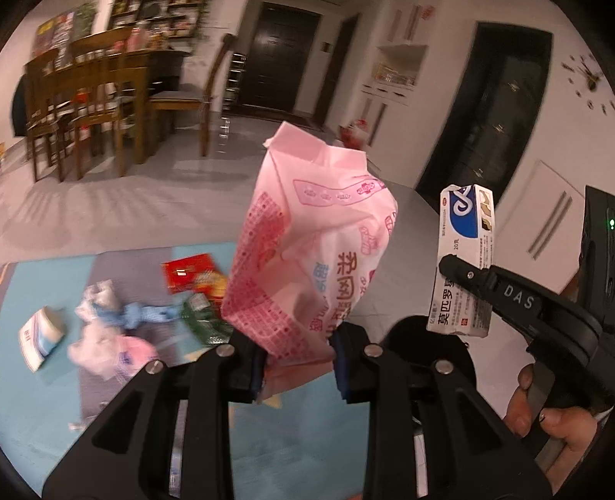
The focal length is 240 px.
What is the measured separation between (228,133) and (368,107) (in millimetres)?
1606

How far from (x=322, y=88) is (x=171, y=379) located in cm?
476.1

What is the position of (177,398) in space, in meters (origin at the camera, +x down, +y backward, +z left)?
(0.054, -0.063, 0.046)

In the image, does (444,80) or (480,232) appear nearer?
(480,232)

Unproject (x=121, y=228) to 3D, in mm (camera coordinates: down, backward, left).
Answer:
(-93, -821, 833)

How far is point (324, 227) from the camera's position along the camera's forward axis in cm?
9.4

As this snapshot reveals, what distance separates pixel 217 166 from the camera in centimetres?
147.7

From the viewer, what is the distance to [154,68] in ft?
3.157

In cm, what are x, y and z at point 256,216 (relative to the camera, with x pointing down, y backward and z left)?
(-1.2, -8.4, 1.8)

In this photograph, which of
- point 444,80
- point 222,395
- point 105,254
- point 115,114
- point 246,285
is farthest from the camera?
point 444,80

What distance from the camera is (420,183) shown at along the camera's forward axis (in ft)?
7.345

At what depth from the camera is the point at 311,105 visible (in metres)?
3.956

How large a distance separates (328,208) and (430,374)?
0.077 meters

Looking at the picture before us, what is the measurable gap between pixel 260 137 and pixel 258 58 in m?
2.392

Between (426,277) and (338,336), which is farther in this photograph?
(426,277)

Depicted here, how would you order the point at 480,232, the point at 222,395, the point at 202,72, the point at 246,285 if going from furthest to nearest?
the point at 202,72 > the point at 480,232 > the point at 246,285 > the point at 222,395

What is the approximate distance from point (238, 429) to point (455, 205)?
372mm

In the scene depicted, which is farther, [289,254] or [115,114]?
[115,114]

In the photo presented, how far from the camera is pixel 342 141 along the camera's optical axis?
2570 millimetres

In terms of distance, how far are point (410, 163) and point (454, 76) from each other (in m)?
1.078

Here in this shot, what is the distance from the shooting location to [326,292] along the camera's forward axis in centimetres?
9.4

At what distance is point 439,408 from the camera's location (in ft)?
0.175

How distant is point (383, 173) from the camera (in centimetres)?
218.8
